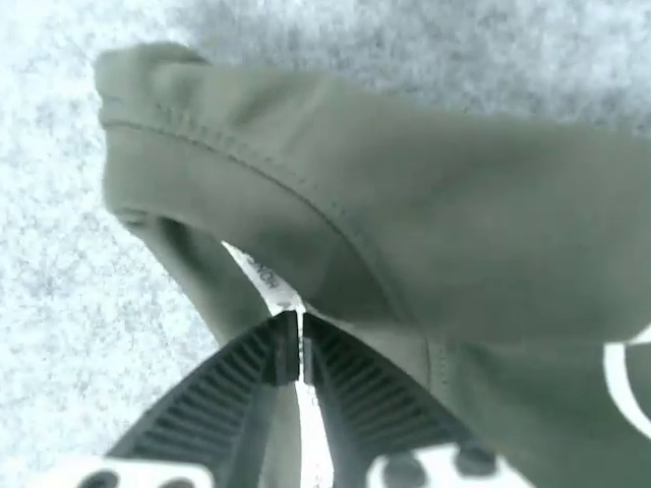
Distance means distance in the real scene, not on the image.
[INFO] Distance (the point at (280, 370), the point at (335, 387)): 2.5 centimeters
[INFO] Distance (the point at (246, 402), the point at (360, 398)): 2.7 centimeters
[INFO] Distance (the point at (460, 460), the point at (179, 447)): 5.5 centimeters
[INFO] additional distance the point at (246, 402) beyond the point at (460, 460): 2.3 centimeters
